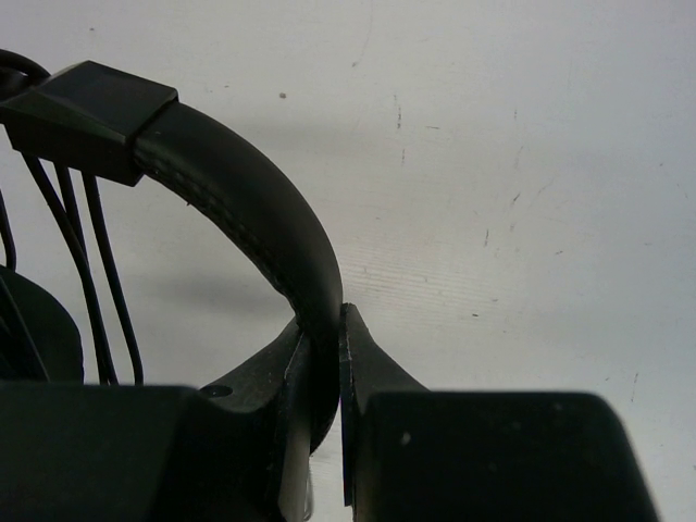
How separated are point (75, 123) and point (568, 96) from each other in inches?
16.45

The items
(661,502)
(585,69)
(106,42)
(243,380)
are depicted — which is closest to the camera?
(243,380)

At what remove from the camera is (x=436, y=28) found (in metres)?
0.401

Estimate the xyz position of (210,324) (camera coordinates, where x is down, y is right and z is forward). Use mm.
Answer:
(51, -123, 379)

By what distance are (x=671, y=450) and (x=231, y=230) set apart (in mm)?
417

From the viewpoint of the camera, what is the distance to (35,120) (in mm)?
81

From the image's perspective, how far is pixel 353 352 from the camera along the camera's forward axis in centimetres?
9.2

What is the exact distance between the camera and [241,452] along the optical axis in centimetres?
4.7

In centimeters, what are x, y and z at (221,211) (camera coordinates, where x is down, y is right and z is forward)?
(-1.2, -2.6, 8.8)

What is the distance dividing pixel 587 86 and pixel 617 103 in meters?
0.030

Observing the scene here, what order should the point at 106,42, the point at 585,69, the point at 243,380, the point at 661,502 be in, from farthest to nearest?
the point at 106,42, the point at 585,69, the point at 661,502, the point at 243,380

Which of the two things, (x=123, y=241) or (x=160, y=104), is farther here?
(x=123, y=241)

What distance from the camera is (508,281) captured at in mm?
370

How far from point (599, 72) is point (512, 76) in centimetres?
7.9

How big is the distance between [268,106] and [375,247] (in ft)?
0.555

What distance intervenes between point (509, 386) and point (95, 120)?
1.175 ft

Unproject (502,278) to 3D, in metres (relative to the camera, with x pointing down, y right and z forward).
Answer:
(0.010, 0.135, 0.370)

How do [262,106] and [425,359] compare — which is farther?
[262,106]

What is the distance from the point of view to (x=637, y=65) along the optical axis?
1.267 feet

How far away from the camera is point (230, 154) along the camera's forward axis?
0.090 metres

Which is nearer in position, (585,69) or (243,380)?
(243,380)

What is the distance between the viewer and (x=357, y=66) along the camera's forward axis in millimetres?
401

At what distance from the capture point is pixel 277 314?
377 mm
